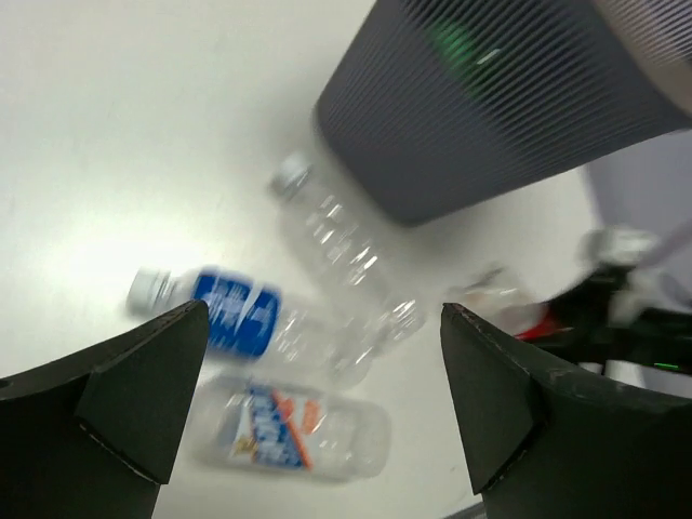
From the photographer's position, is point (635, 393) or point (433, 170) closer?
point (635, 393)

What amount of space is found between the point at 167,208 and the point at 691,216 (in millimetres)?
712

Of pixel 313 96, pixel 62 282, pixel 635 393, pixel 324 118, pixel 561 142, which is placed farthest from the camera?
pixel 313 96

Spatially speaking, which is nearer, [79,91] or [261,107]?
[79,91]

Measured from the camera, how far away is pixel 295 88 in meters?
0.49

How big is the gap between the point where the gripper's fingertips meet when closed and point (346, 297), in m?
0.30

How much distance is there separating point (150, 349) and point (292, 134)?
1.313 feet

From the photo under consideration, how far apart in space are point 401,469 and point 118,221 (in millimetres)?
366

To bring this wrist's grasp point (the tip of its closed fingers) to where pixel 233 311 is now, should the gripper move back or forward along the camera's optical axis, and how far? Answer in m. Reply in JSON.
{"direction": "forward", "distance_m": 0.183}

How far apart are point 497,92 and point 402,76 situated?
80mm

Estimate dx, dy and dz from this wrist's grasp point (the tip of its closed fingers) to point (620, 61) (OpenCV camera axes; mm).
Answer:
(164, -131, 87)

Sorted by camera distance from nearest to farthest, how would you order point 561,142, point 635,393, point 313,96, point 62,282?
point 635,393
point 561,142
point 62,282
point 313,96

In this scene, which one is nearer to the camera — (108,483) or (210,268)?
(108,483)

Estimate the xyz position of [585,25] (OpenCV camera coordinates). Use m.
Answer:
(0.139, -0.133, 0.235)

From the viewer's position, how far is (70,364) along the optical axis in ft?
0.29

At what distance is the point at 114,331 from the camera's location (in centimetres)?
34.8

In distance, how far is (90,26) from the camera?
39.8 cm

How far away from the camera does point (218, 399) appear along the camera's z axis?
0.32 m

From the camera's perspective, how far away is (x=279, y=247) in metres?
0.43

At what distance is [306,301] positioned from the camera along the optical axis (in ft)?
1.42

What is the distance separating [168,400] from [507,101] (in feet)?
0.94

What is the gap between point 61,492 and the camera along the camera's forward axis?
7.5 cm

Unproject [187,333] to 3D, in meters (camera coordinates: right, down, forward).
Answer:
(-0.046, 0.022, 0.131)

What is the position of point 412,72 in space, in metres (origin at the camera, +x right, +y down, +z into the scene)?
(0.058, -0.149, 0.330)

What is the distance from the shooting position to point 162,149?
401mm

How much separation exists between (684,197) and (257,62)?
633 mm

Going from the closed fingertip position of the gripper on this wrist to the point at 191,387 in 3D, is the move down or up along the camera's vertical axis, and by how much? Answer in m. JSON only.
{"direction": "down", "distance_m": 0.023}
